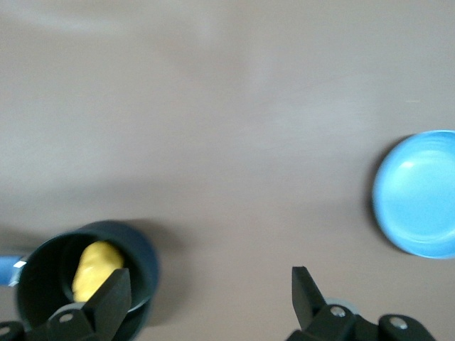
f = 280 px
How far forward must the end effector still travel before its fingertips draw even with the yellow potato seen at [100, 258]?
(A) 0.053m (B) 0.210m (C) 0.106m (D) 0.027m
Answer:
(B)
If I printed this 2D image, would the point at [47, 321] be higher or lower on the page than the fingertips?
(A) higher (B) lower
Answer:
(B)
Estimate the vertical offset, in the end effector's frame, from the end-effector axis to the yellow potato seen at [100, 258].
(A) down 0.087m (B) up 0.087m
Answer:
(A)
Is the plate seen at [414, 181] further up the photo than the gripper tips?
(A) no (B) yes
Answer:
(B)
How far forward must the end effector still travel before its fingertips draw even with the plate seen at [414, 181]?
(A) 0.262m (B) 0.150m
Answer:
(A)
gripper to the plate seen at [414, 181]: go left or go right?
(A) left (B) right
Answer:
(B)
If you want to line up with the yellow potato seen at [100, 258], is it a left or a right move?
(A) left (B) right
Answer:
(A)
